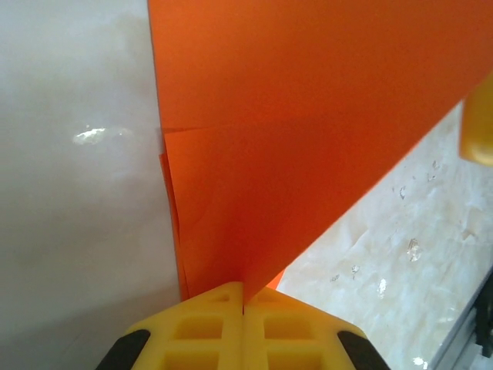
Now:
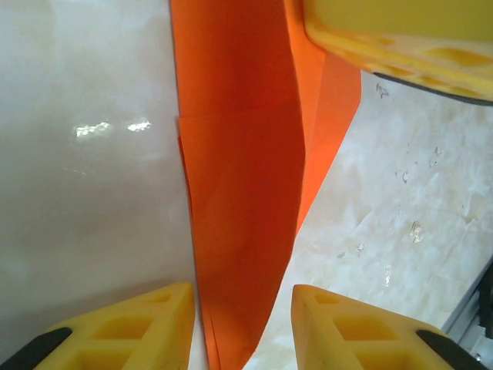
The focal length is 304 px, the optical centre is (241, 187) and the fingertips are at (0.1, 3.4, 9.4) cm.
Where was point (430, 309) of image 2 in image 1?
[427, 330]
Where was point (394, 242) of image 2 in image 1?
[391, 262]
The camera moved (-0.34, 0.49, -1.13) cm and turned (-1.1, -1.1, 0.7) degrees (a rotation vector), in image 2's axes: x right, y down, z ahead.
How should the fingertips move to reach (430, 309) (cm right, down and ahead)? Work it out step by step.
Same point in image 1: (427, 330)
Lens distortion: small
Corrected for the turn = (427, 330) rotated by (1.1, 1.1, -0.7) degrees = (435, 322)
Disparity in y = 322 - 309 = 13 px
Pixels from centre = 322 - 187 = 135 px
Depth = (focal length * move down - pixels from centre * move ahead) / disparity = (304 * 0.49 - 135 * (-1.13)) / 13 = (148.96 - (-152.55)) / 13 = 301.51 / 13 = 23.2 cm
Right of the camera ~ 14.6 cm
Down from the camera ~ 9.4 cm
Offset = (right, down, depth) - fingertips = (14.6, 9.4, 23.2) - (0.1, 3.4, 9.4) = (14.5, 6.0, 13.8) cm
Would closing now pinch that exact spot? no
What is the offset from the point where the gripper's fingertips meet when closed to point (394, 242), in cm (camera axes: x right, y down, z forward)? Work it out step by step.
Same point in image 1: (391, 262)
Lens distortion: small
Corrected for the turn = (391, 262) rotated by (1.1, 1.1, -0.7) degrees = (399, 255)
Disparity in y = 255 - 242 = 13 px
Pixels from centre = 255 - 187 = 68 px
Depth = (focal length * move down - pixels from centre * move ahead) / disparity = (304 * 0.49 - 68 * (-1.13)) / 13 = (148.96 - (-76.84)) / 13 = 225.8 / 13 = 17.4 cm
Right of the camera ~ 8.9 cm
Down from the camera ~ 3.2 cm
Offset = (right, down, depth) - fingertips = (8.9, 3.2, 17.4) - (0.1, 3.4, 9.4) = (8.8, -0.2, 8.0) cm
Would closing now pinch that exact spot? no
